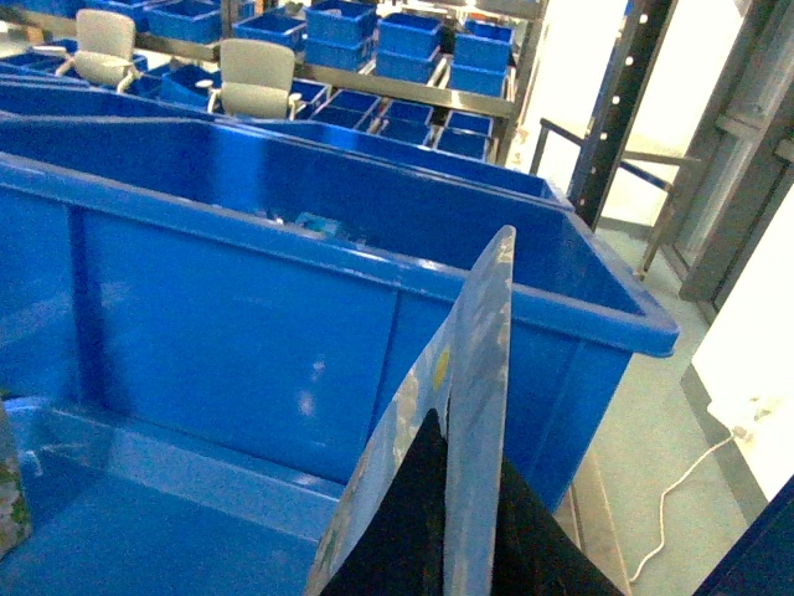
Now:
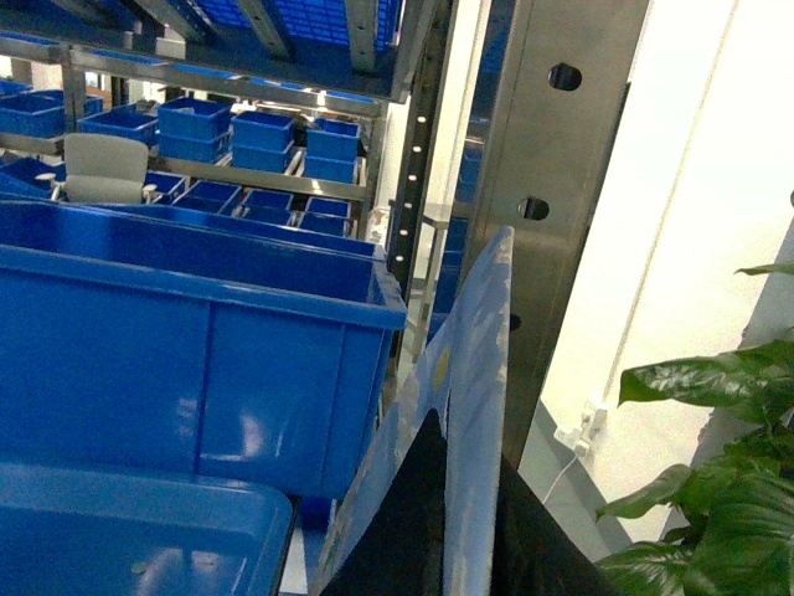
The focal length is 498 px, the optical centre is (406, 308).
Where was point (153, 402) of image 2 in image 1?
[315, 399]
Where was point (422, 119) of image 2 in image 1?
[644, 19]
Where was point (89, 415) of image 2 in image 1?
[245, 402]
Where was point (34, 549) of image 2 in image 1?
[188, 552]
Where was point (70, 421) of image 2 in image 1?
[224, 405]
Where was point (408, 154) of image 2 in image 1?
[620, 68]
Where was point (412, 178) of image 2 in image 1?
[615, 100]
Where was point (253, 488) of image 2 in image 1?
hidden
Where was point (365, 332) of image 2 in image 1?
[605, 350]
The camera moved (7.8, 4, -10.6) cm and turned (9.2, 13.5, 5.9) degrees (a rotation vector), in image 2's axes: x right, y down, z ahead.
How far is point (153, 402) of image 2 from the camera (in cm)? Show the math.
In image 1: (315, 399)
Lens distortion: small
Without the rotation = (315, 399) rotated by (-9.2, -13.5, -5.9) degrees = (194, 512)
Parallax in y = 512 − 402 = 110 px
Pixels from centre = 512 − 308 = 204 px
Depth = (focal length × move down − pixels from centre × move ahead) / parallax = (498 × 4 − 204 × (-10.6)) / 110 = (1992 − (-2162.4)) / 110 = 4154.4 / 110 = 37.8 cm
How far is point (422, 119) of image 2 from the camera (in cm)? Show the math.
In image 1: (644, 19)
Lens distortion: small
Without the rotation = (644, 19) rotated by (-9.2, -13.5, -5.9) degrees = (478, 119)
Parallax in x = 478 − 422 = 56 px
Pixels from centre = 478 − 406 = 72 px
Depth = (focal length × move right − pixels from centre × move ahead) / parallax = (498 × 7.8 − 72 × (-10.6)) / 56 = (3884.4 − (-763.2)) / 56 = 4647.6 / 56 = 83.0 cm
